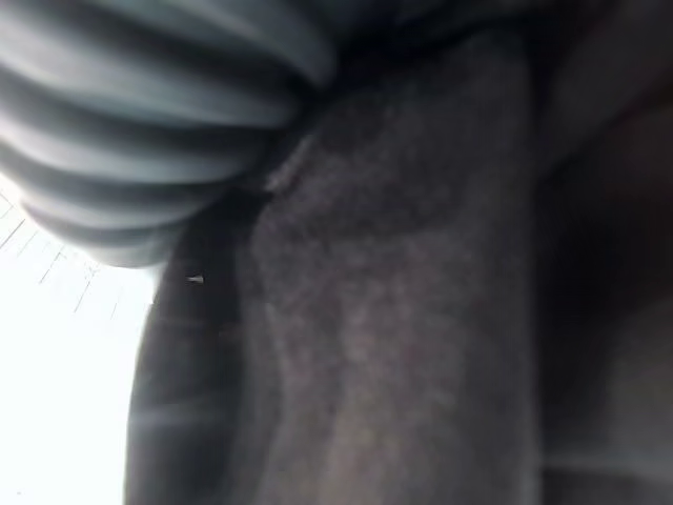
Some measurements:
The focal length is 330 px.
pixel (494, 155) camera range ... 6.6 cm
sensor-to-pixel (587, 192) distance ... 6.5 cm
pixel (267, 359) / pixel (494, 127) distance ... 6.6 cm
Distance (pixel (530, 163), pixel (171, 422)) ... 8.8 cm
real distance pixel (587, 192) to pixel (324, 36) ... 5.9 cm
